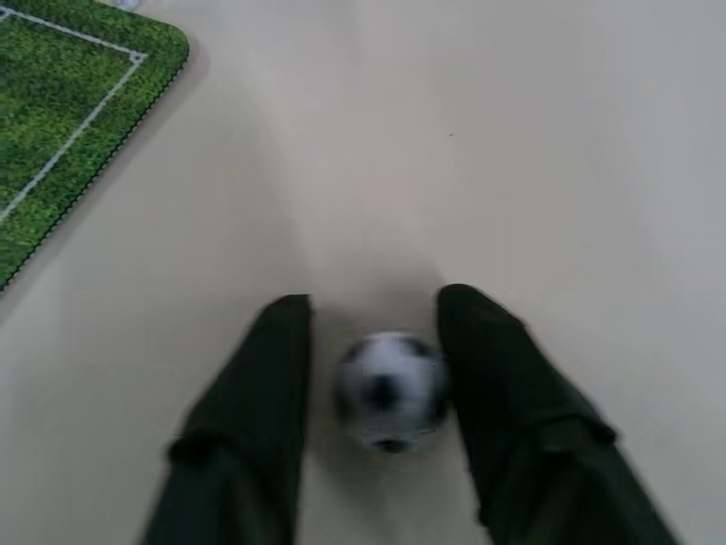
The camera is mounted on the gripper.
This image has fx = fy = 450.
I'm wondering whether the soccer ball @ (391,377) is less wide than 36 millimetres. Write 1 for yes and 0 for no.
1
